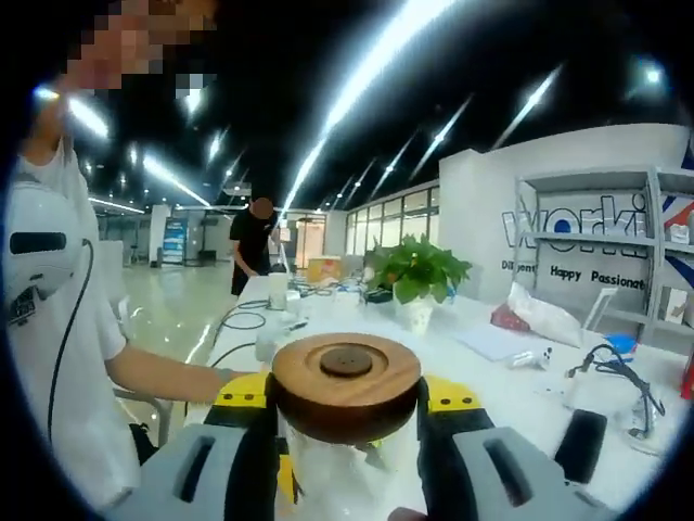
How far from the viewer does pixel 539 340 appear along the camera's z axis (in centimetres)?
52.1

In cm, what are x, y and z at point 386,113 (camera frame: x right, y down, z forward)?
(43.6, -208.4, 264.8)

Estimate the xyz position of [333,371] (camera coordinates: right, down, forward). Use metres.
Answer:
(-0.010, 0.048, 0.096)

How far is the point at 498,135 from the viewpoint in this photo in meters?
2.371

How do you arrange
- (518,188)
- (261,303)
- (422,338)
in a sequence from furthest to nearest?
(518,188), (261,303), (422,338)

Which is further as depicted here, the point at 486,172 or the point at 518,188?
the point at 486,172

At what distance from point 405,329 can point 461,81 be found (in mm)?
2667

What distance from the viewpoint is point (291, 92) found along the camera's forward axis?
2.142 meters

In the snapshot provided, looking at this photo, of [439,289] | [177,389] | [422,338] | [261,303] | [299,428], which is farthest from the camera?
[261,303]

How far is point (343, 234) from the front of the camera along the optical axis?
5.827m

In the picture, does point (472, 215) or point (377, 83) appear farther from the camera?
point (472, 215)

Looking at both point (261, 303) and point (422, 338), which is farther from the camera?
point (261, 303)

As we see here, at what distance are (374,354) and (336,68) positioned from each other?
2.676 meters

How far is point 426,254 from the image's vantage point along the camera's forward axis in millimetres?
741

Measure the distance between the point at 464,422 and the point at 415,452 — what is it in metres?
0.231

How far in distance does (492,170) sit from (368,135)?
1.986 m

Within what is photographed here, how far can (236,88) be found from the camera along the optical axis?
188.3 centimetres

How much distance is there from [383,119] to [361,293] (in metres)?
2.878

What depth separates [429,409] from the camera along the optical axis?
0.233ft

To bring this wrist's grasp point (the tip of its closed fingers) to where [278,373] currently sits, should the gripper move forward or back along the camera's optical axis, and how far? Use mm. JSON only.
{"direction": "back", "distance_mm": 36}

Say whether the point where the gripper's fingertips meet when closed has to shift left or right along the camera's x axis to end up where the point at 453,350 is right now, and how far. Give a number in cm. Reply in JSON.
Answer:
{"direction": "right", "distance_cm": 24.0}

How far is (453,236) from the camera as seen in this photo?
128.30 inches

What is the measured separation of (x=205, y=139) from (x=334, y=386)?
4.462 metres

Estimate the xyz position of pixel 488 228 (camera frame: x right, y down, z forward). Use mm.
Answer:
(1816, -508, 2739)

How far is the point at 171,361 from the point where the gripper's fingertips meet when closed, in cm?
33.4

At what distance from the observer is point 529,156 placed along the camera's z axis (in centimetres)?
208.5

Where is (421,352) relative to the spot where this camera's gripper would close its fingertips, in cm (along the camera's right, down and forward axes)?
(15.1, 15.4, 39.1)
